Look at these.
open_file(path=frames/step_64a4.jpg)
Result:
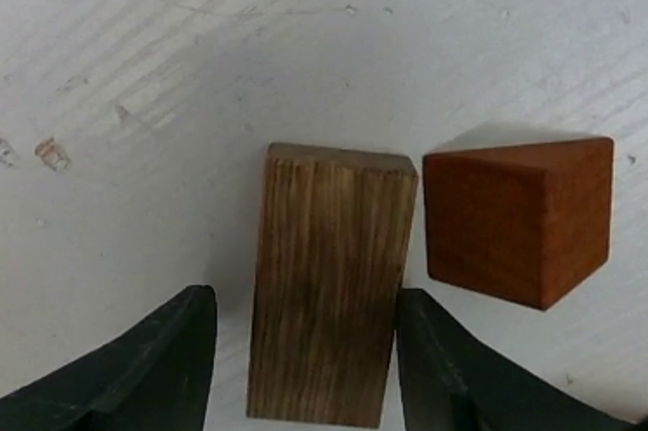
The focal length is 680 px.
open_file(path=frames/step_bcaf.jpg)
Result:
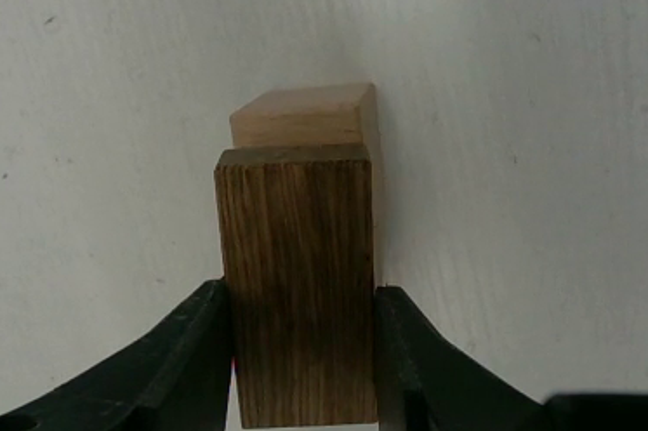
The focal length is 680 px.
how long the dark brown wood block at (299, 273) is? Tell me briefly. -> Best guess, 5.8 cm.
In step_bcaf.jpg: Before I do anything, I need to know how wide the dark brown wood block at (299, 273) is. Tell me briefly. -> Something like 2.8 cm.
